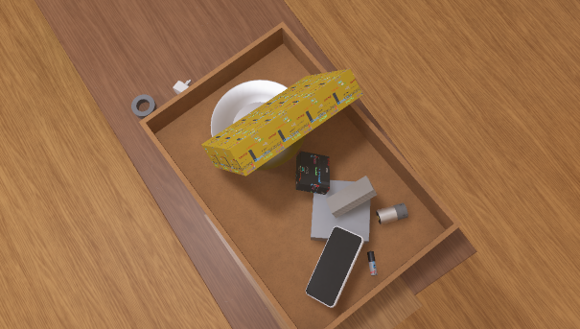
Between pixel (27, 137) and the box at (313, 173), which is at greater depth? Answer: pixel (27, 137)
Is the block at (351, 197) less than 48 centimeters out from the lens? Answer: no
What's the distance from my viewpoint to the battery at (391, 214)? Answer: 112.8 centimeters
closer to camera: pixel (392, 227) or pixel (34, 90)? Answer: pixel (392, 227)
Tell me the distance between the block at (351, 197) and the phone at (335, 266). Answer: 14.4 centimeters
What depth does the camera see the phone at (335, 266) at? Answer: 107.8 centimeters
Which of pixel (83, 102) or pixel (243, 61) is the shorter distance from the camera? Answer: pixel (243, 61)
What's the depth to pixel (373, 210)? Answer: 116.5 centimeters
